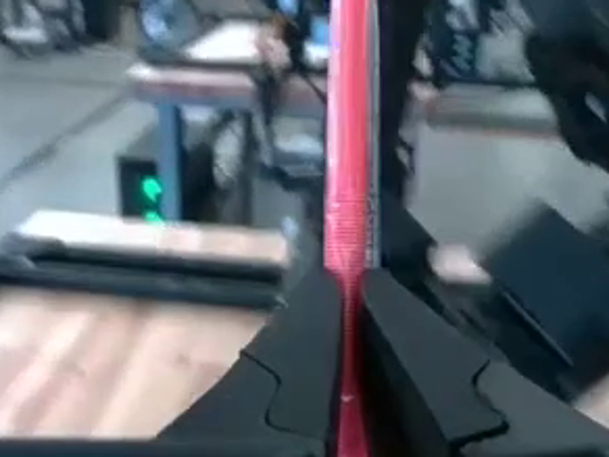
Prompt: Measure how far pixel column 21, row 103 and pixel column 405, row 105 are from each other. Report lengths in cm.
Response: 460.3 centimeters

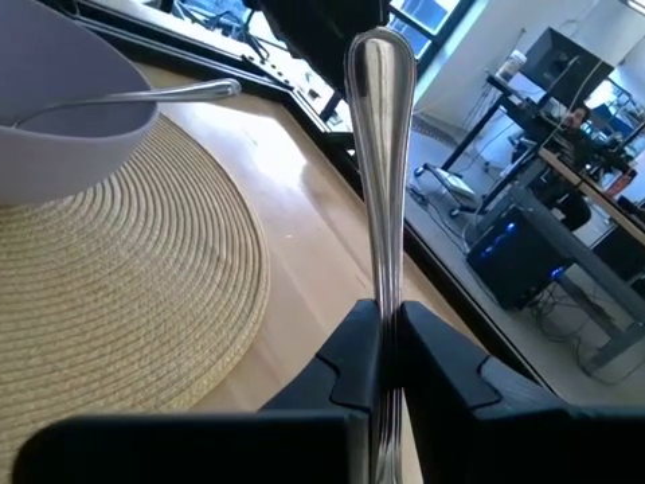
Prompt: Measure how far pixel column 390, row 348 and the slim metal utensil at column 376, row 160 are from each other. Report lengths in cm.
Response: 4.9 centimeters

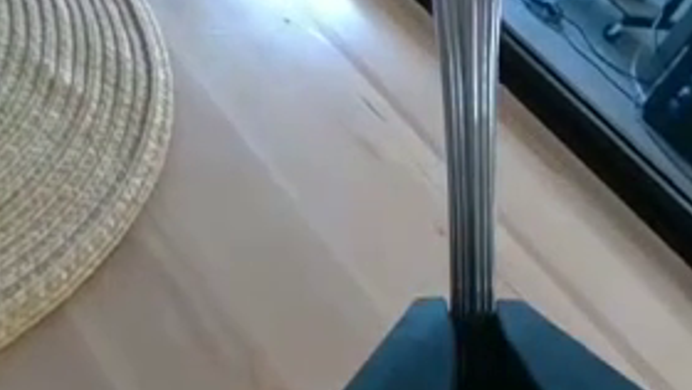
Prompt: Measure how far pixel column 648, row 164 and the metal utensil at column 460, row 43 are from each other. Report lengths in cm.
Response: 32.3 centimeters

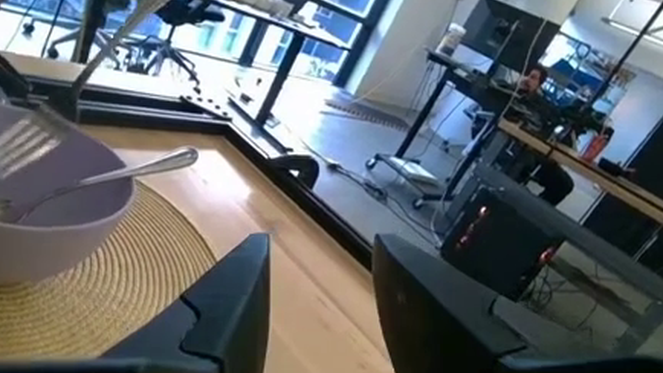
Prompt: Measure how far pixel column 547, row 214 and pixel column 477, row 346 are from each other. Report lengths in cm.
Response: 311.8 centimeters

